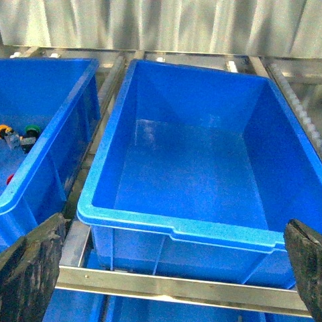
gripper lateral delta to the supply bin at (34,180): 0.17 metres to the left.
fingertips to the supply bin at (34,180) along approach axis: 0.25 metres.
